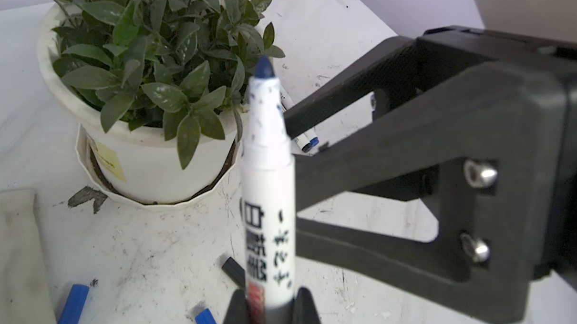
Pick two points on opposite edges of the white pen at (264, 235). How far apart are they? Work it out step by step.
Actual size ≈ 1.2 cm
Endpoints: (246, 236), (294, 235)
Apparent size = √((294 − 246)² + (236 − 235)²) = 48 px
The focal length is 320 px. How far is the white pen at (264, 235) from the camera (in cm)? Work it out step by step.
Depth = focal length × actual size / apparent size = 320 × 1.2 / 48 = 8.0 cm
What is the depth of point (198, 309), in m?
0.276
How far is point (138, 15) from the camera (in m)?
0.179
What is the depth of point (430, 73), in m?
0.117
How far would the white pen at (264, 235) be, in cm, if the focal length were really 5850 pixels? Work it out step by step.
Depth = focal length × actual size / apparent size = 5850 × 1.2 / 48 = 146.2 cm
